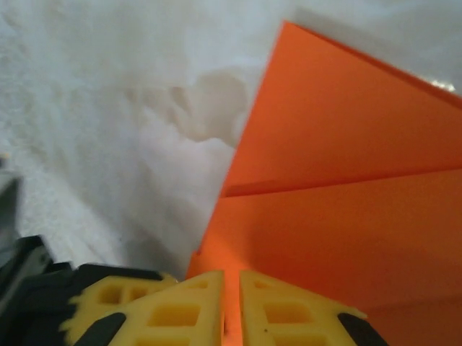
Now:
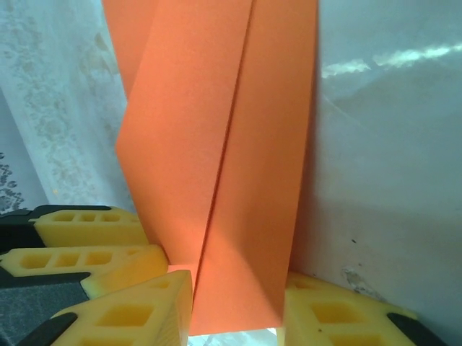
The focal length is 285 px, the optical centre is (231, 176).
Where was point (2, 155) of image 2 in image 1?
out of view
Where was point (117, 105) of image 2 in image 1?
[174, 162]
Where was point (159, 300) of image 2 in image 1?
on the gripper
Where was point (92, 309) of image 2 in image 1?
on the gripper
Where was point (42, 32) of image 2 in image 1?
[67, 15]
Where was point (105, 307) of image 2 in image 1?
on the gripper
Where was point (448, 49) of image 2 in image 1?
out of view
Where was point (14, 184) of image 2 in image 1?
out of view
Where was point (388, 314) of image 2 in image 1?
on the gripper
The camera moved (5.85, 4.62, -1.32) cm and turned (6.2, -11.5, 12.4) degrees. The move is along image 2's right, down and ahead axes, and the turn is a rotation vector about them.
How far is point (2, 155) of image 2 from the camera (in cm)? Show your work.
In image 1: out of view, so can't triangulate
Depth ≈ 53.7 cm
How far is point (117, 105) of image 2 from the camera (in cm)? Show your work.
In image 1: (174, 162)
Lens distortion: small
Without the rotation = (174, 162) rotated by (-6.2, 11.5, -12.4) degrees = (233, 199)
Shift in x = 233 - 117 = 116 px
Pixels from centre = 233 - 231 = 2 px
Depth = (focal length * move right - pixels from centre * move ahead) / shift = (285 * 5.85 - 2 * (-1.32)) / 116 = (1667.25 - (-2.64)) / 116 = 1669.89 / 116 = 14.4 cm
